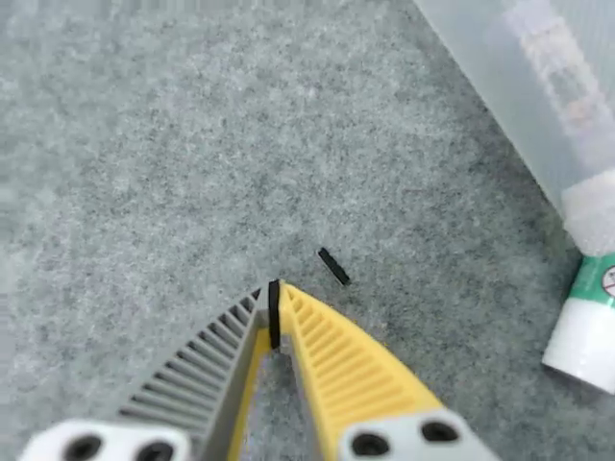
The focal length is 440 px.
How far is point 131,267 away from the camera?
0.132 m

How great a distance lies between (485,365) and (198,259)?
0.308 feet

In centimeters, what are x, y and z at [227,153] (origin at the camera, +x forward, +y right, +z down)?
(13.6, -2.2, -2.3)

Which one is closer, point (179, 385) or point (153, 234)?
point (179, 385)

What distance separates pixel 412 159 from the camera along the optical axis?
0.456 feet

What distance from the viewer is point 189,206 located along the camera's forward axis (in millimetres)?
134

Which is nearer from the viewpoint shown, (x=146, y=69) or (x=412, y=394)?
(x=412, y=394)

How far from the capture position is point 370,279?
0.444 feet

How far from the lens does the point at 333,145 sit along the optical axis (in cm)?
13.8

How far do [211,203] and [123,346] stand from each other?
5.0 centimetres

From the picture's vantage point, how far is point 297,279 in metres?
0.134

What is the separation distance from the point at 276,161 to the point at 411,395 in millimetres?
79

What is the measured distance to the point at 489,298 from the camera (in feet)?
0.448

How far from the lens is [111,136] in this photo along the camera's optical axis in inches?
5.30

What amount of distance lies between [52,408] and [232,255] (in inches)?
2.66

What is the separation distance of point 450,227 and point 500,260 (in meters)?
0.019

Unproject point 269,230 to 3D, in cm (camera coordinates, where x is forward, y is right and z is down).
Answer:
(13.5, -0.9, 0.1)

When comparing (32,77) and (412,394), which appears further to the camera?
(32,77)

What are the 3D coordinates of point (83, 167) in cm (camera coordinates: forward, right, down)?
(13.3, -6.6, -1.8)

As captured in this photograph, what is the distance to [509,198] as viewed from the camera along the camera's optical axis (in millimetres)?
139

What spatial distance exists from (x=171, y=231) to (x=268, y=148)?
39 mm
